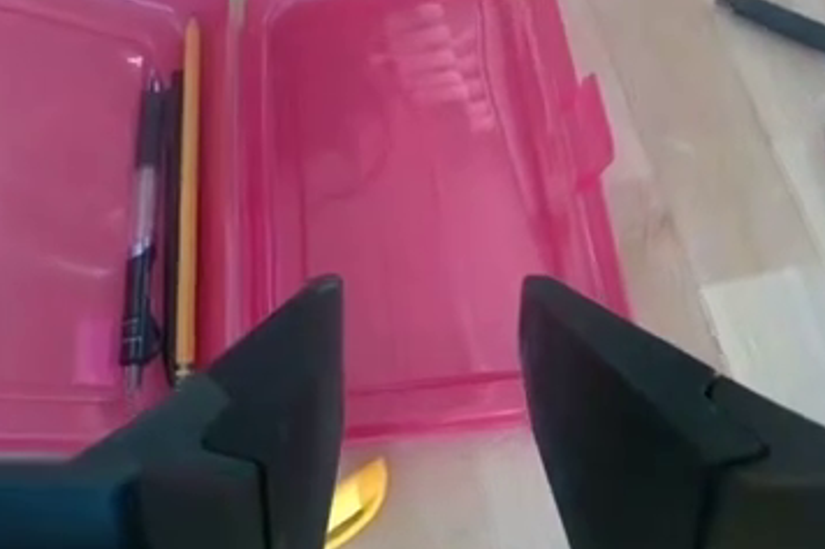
Ignoring the half of the frame that the dark pen seen at (149, 221) is missing from, which half remains to look at, right or left?
left
If the image were cropped to keep only x >= width / 2, would the yellow pencil seen at (188, 195) be cut out?
yes
Which border of the image, left or right, is nearer to the dark pen seen at (149, 221)?
left
